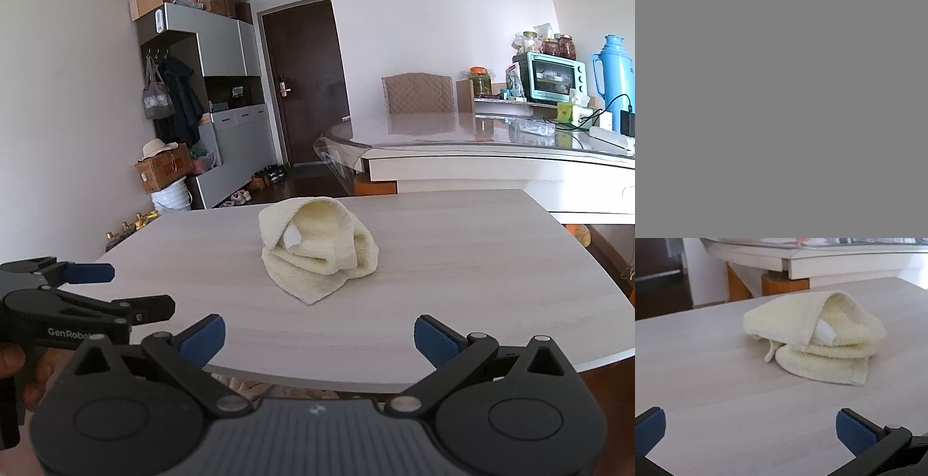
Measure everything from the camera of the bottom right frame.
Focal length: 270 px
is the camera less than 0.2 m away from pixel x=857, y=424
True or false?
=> True.
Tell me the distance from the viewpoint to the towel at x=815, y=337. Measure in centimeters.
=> About 27.7 cm.
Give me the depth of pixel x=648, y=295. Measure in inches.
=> About 100.9 in.
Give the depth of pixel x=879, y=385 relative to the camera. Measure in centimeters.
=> About 26.9 cm.
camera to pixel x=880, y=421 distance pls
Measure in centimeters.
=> About 22.6 cm.
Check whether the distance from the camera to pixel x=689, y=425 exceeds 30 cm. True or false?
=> False.
